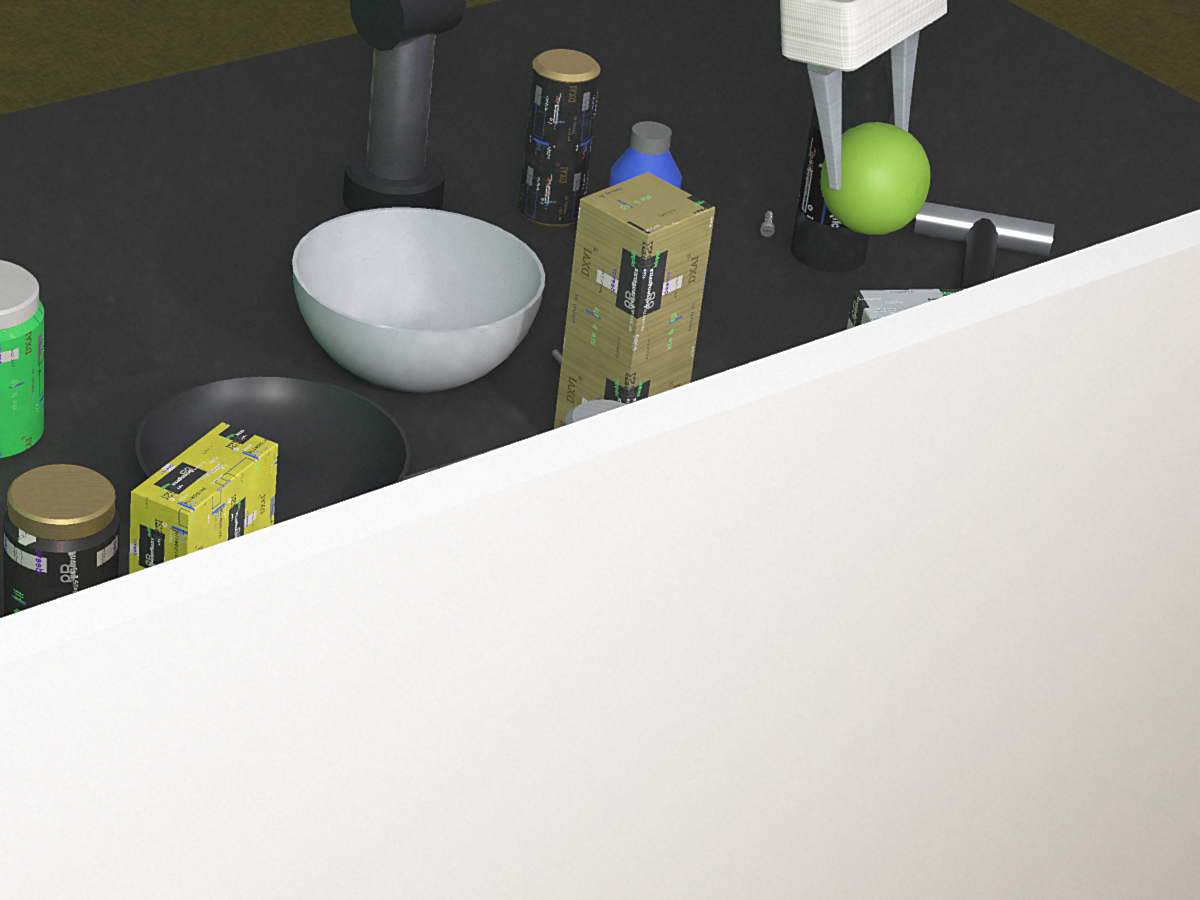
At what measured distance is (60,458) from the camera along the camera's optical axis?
193.1 cm

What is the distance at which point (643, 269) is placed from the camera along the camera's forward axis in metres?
1.886

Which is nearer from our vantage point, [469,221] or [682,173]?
[469,221]

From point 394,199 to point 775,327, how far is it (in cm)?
31.5

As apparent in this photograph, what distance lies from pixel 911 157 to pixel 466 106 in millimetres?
637

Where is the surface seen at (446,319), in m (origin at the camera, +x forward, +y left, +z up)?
(2.118, 0.113, 0.096)

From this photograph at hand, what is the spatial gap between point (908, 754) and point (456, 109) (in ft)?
4.375

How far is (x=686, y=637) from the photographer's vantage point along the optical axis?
3.450 feet

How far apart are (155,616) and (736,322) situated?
4.401 ft

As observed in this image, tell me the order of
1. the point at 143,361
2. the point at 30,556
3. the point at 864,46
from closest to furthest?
the point at 30,556 → the point at 864,46 → the point at 143,361

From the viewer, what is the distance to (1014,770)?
1.258 m

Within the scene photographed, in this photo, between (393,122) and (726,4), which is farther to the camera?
(726,4)

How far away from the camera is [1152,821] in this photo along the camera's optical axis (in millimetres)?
1369

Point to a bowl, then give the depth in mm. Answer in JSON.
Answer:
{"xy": [416, 292], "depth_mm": 2124}

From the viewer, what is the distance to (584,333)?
1.947 m

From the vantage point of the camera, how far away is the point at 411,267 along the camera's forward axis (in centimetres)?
212.4

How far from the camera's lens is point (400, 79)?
219.6 centimetres

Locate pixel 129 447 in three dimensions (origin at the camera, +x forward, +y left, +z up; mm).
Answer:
(1951, 320, 2)
